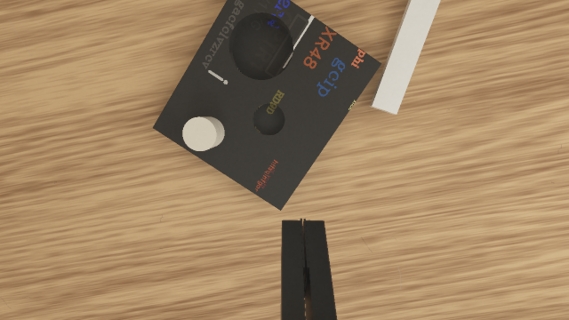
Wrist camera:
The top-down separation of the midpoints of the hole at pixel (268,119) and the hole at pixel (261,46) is 5.7 centimeters.
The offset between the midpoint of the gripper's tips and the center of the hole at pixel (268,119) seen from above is 5.4 centimeters.
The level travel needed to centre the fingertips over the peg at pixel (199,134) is 8.2 centimeters.
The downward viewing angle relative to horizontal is 81°.
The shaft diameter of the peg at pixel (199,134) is 2.5 centimeters.
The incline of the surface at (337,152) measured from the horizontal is 0°.
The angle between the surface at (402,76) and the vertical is 90°.
